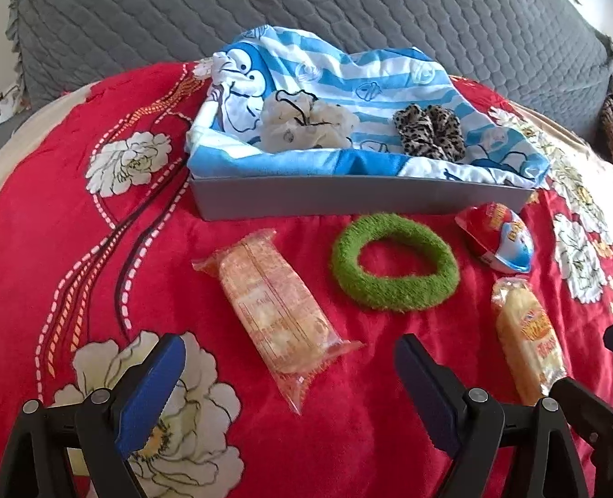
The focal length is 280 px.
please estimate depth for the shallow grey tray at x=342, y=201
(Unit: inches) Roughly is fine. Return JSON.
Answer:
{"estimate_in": 8}
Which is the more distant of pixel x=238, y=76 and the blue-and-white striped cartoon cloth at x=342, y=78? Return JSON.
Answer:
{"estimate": "blue-and-white striped cartoon cloth at x=342, y=78"}
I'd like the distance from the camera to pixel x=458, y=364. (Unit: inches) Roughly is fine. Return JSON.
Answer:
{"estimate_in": 6}
